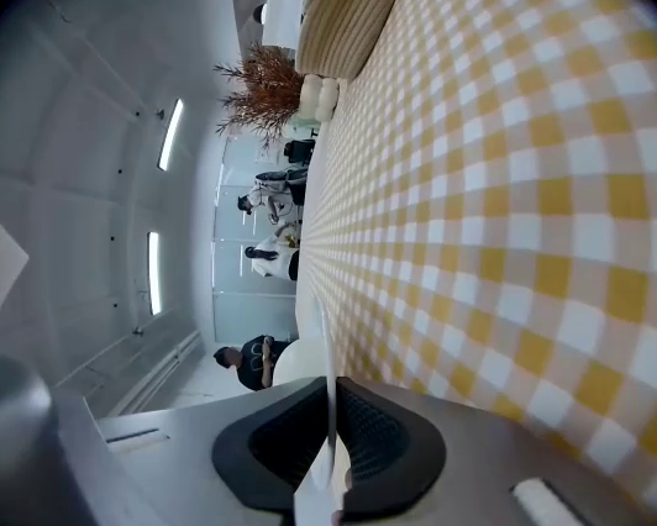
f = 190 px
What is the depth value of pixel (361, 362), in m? 0.15 m
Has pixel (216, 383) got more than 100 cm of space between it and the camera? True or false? true
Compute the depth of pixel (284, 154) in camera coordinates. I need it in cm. 340 cm
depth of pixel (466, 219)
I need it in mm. 63 mm
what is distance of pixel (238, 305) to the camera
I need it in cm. 352 cm
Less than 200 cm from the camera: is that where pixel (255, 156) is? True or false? false
